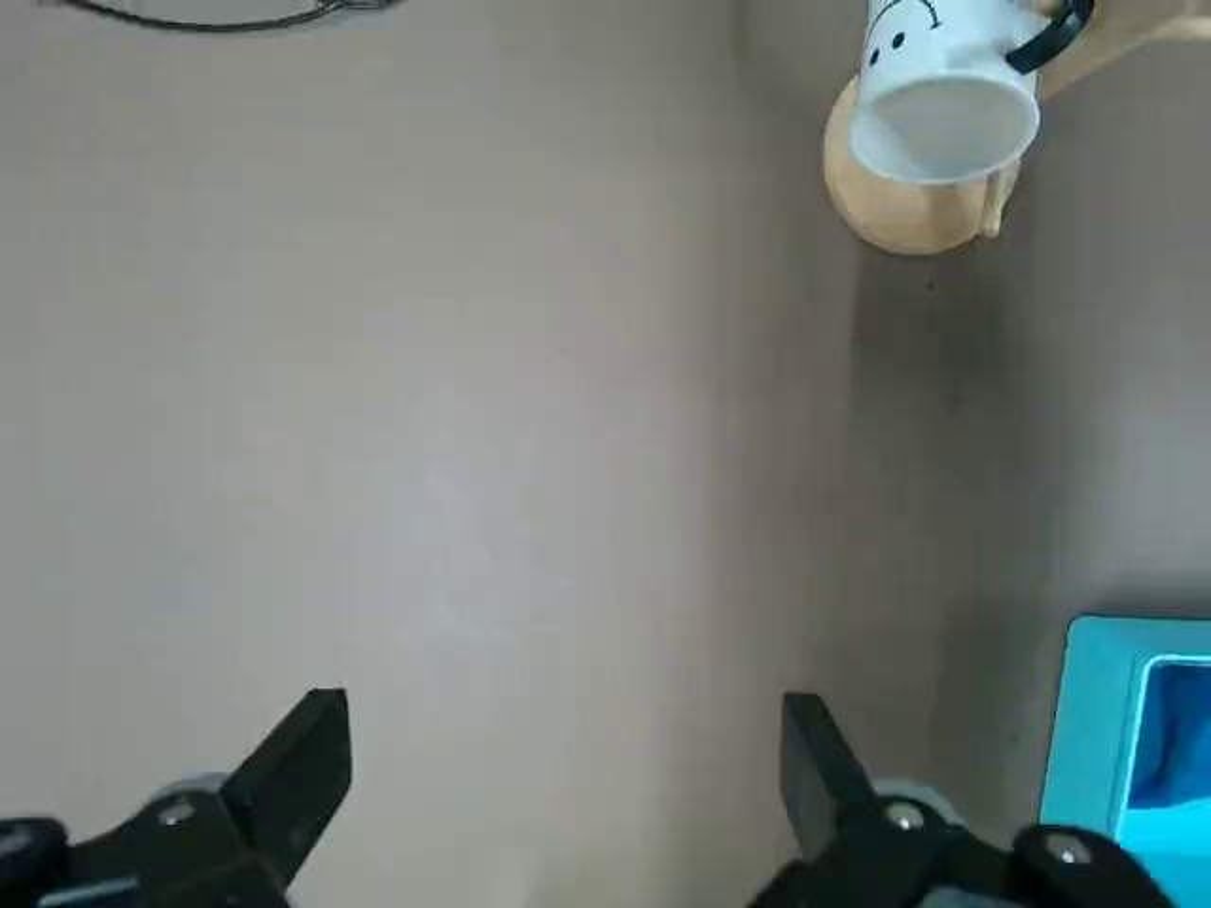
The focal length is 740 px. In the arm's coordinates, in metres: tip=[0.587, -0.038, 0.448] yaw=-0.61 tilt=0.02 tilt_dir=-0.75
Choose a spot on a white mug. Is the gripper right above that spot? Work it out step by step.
White mug: at (948, 104)
Spot straight below the gripper: (596, 455)
Error right in the picture ≈ 0.183 m
Error up in the picture ≈ 0.202 m
Picture right, in the arm's axes = (cos(yaw), sin(yaw)) = (cos(-0.61), sin(-0.61)) = (0.820, -0.573)
Picture up, in the arm's axes = (-sin(yaw), cos(yaw)) = (0.573, 0.820)
Move = error right × picture right + error up × picture up = 0.183 × (0.820, -0.573) + 0.202 × (0.573, 0.820) = (0.266, 0.061) m
New position = tip + move = (0.587, -0.038) + (0.266, 0.061) = (0.853, 0.023) m
Distance to move = √(0.266² + 0.061²) = 0.273 m
Lined up (within 0.02 m)? 0.273 ≥ 0.02, so no
